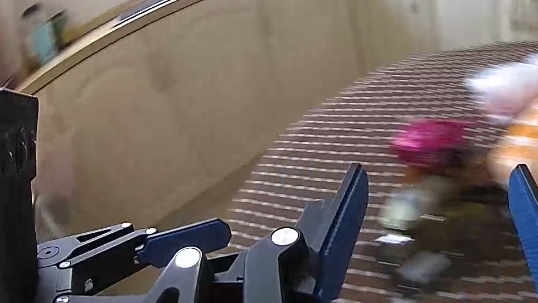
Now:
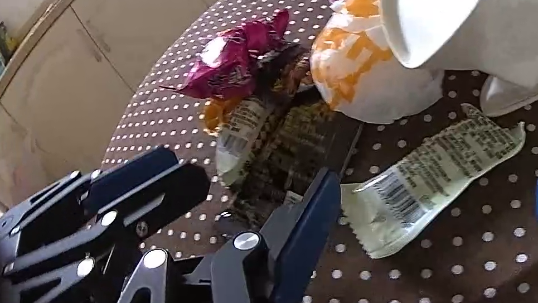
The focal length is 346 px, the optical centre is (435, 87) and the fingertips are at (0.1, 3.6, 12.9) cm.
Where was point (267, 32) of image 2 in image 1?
[459, 131]
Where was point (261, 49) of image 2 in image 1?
[453, 142]
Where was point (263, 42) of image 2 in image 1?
[456, 138]
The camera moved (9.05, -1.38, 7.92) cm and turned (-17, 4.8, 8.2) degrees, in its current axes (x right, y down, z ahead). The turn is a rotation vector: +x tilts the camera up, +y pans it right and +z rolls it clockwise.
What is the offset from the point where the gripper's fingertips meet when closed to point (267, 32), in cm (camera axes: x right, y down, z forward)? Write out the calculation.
Same point in image 1: (459, 131)
Lens distortion: too large to triangulate
Depth ≈ 17.3 cm
Right of the camera ≈ -9.2 cm
Down from the camera ≈ -3.0 cm
From the fingertips = (right, down, depth) - fingertips = (-9.2, -3.0, 17.3) - (0.1, 3.6, 12.9) = (-9.3, -6.6, 4.4) cm
Between the fingers? no
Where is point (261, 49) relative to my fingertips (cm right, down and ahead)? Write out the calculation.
Same point in image 1: (453, 142)
Lens distortion: too large to triangulate
Depth ≈ 16.9 cm
Right of the camera ≈ -9.3 cm
Down from the camera ≈ -2.0 cm
From the fingertips = (right, down, depth) - fingertips = (-9.3, -2.0, 16.9) - (0.1, 3.6, 12.9) = (-9.4, -5.6, 4.0) cm
Between the fingers? no
